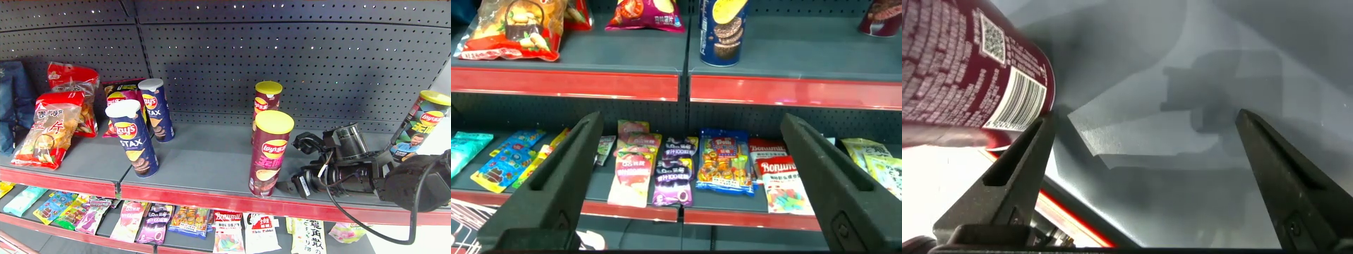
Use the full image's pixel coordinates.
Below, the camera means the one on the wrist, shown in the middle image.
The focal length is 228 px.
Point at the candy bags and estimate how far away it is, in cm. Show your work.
Location: (662, 176)
Edge pixels: (655, 169), (693, 173)
Size in the image = √((693 - 655)² + (173 - 169)²) = 38 px
Actual size ≈ 11.7 cm
Depth = focal length × actual size / size in the image = 228 × 11.7 / 38 = 70.2 cm
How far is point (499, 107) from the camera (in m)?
0.798
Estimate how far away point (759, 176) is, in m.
0.679
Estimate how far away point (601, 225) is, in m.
0.972
